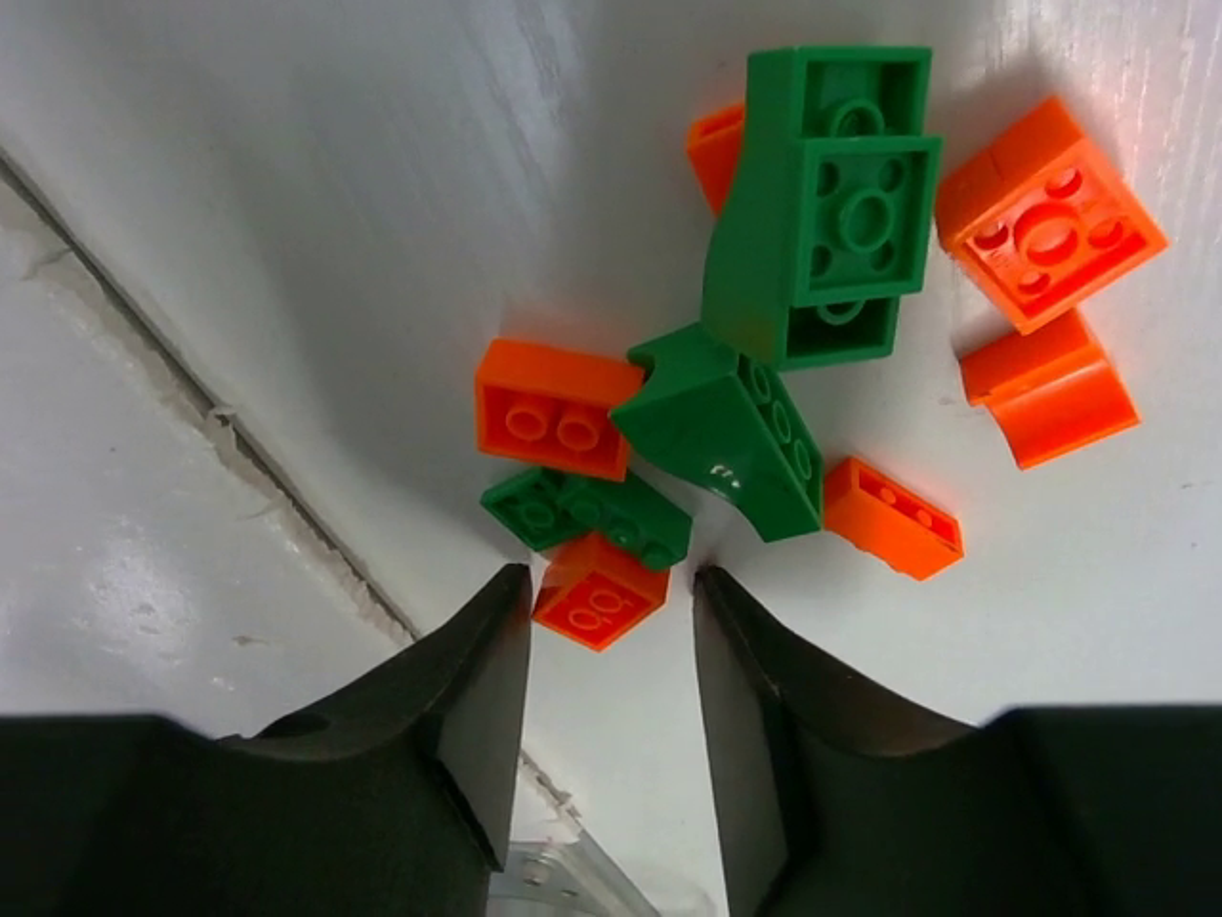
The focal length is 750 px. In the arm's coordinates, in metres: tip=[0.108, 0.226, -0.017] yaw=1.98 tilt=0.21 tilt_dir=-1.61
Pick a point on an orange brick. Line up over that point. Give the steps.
Orange brick: at (1041, 220)
Spot straight below the gripper: (610, 576)
Error right in the image ~ 0.048 m
Error up in the image ~ 0.085 m
Image right, in the arm's axes = (cos(yaw), sin(yaw)) = (cos(1.98), sin(1.98)) = (-0.398, 0.917)
Image up, in the arm's axes = (-sin(yaw), cos(yaw)) = (-0.917, -0.398)
Move = error right * image right + error up * image up = 0.048 * (-0.398, 0.917) + 0.085 * (-0.917, -0.398) = (-0.097, 0.010) m
Goal = tip + move = (0.108, 0.226) + (-0.097, 0.010) = (0.011, 0.236) m
Length of the move = sqrt((-0.097)**2 + 0.010**2) = 0.098 m
Lined up before moving (within 0.02 m)? 0.098 >= 0.02, so no
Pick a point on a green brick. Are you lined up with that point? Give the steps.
Green brick: at (638, 520)
Spot straight below the gripper: (610, 576)
Error right in the image ~ 0.006 m
Error up in the image ~ 0.025 m
Image right, in the arm's axes = (cos(yaw), sin(yaw)) = (cos(1.98), sin(1.98)) = (-0.398, 0.917)
Image up, in the arm's axes = (-sin(yaw), cos(yaw)) = (-0.917, -0.398)
Move = error right * image right + error up * image up = 0.006 * (-0.398, 0.917) + 0.025 * (-0.917, -0.398) = (-0.025, -0.004) m
Goal = tip + move = (0.108, 0.226) + (-0.025, -0.004) = (0.083, 0.222) m
Length of the move = sqrt((-0.025)**2 + (-0.004)**2) = 0.025 m
Lined up (within 0.02 m)? 0.025 >= 0.02, so no
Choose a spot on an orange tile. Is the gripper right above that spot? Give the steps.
Orange tile: at (875, 514)
Spot straight below the gripper: (610, 576)
Error right in the image ~ 0.044 m
Error up in the image ~ 0.031 m
Image right, in the arm's axes = (cos(yaw), sin(yaw)) = (cos(1.98), sin(1.98)) = (-0.398, 0.917)
Image up, in the arm's axes = (-sin(yaw), cos(yaw)) = (-0.917, -0.398)
Move = error right * image right + error up * image up = 0.044 * (-0.398, 0.917) + 0.031 * (-0.917, -0.398) = (-0.046, 0.028) m
Goal = tip + move = (0.108, 0.226) + (-0.046, 0.028) = (0.062, 0.254) m
Length of the move = sqrt((-0.046)**2 + 0.028**2) = 0.054 m
Lined up (within 0.02 m)? 0.054 >= 0.02, so no
